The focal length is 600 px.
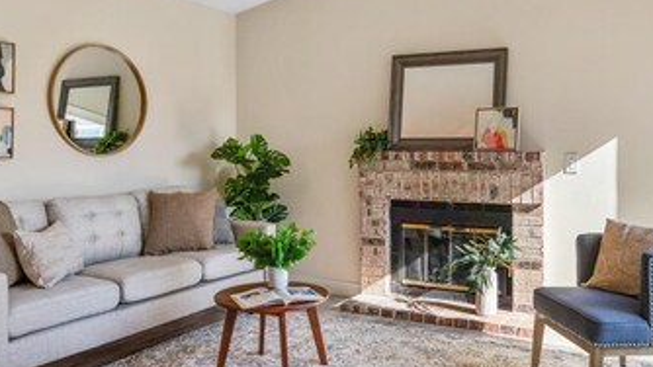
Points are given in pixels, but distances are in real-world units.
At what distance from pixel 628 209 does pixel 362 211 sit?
1.95 meters

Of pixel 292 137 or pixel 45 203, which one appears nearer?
pixel 45 203

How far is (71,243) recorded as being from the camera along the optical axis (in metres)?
3.52

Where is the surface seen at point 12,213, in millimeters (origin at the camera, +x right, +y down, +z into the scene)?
(-1814, 173, 3630)

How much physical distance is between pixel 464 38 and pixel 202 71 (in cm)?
227

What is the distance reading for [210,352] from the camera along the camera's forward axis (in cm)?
369

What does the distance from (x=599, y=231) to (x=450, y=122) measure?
132 centimetres

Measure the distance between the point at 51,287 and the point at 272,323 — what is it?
156 centimetres

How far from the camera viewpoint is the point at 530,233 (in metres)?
4.18

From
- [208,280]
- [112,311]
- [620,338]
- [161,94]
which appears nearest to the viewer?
[620,338]

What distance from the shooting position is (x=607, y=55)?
400 cm

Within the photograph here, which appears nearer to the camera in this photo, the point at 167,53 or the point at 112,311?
the point at 112,311

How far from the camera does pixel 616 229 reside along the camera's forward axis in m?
3.19

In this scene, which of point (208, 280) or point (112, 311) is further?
point (208, 280)

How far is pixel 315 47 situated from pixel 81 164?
2.12 metres

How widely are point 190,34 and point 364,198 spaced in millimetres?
2050

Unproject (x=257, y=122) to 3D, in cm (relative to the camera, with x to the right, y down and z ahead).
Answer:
(-63, -57, 558)

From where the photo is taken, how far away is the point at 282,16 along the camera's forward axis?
212 inches

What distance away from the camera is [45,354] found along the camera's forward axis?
309 cm

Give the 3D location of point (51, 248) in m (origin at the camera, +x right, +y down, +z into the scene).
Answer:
(-1.47, 0.35, 3.36)

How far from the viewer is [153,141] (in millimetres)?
4917

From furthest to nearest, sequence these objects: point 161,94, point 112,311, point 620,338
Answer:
point 161,94
point 112,311
point 620,338

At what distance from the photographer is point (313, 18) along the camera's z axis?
522 centimetres
